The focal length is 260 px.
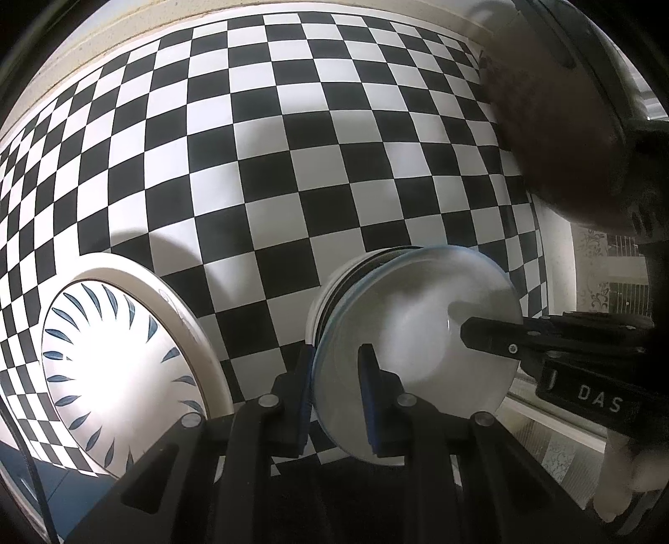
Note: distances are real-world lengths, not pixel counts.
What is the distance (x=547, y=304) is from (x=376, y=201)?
0.306m

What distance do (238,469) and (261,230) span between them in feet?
0.561

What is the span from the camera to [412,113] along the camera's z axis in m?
0.217

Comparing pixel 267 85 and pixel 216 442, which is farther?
pixel 267 85

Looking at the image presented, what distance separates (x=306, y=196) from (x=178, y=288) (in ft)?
0.418

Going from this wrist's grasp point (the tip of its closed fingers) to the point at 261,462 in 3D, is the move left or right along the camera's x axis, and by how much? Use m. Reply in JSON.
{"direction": "left", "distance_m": 0.019}

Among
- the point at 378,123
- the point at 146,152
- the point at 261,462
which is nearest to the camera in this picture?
the point at 261,462

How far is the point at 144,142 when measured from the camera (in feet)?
0.518

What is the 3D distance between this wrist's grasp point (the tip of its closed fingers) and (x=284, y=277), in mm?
87

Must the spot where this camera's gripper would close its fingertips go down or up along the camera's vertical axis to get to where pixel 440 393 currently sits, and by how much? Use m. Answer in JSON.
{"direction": "down", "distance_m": 0.041}

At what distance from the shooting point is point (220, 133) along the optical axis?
0.176m

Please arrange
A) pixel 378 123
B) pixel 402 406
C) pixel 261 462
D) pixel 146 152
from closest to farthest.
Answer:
pixel 261 462 < pixel 402 406 < pixel 146 152 < pixel 378 123

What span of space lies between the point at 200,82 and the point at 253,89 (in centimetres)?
5.9

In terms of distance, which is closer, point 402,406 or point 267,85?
point 402,406

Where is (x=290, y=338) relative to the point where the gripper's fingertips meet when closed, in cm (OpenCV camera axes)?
(-3.7, 1.0, 7.0)

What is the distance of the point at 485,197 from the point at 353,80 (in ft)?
0.630

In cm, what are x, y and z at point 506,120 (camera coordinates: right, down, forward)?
(22.2, -21.2, 22.8)

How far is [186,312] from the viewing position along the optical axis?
0.145 m

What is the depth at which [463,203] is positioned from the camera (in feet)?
0.770

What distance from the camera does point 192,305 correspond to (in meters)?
0.181

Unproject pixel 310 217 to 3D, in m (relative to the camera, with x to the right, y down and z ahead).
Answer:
(-0.020, -0.052, 0.199)

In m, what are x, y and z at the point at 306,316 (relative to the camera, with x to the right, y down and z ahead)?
(-0.024, 0.027, 0.203)

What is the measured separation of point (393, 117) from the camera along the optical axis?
8.35 inches

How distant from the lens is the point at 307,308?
20.3 centimetres

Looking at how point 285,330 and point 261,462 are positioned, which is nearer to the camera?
point 261,462

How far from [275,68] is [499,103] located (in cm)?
28.0

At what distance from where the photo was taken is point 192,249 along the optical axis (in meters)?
0.178
